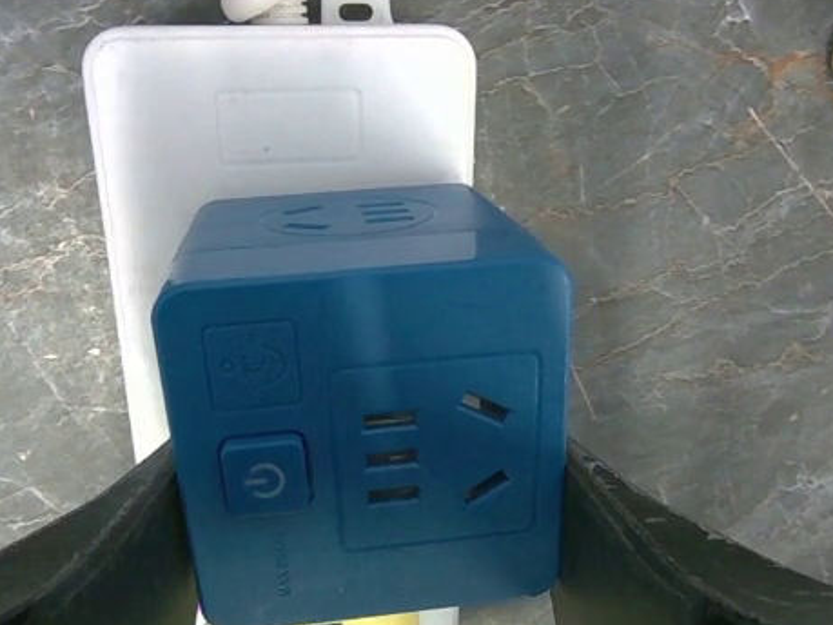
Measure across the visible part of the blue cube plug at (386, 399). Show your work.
True size ≈ 5.8 cm
Opposite edges: (170, 421), (567, 382)
Size in the image = √((567 - 170)² + (421 - 382)²) = 399 px
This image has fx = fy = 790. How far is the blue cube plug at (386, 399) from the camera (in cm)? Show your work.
Distance = focal length · true size / size in the image = 790 · 5.8 / 399 = 11.5 cm
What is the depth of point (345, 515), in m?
0.119
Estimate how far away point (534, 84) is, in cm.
19.3
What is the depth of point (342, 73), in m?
0.152
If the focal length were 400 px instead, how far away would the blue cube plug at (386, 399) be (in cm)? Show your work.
Distance = focal length · true size / size in the image = 400 · 5.8 / 399 = 5.8 cm
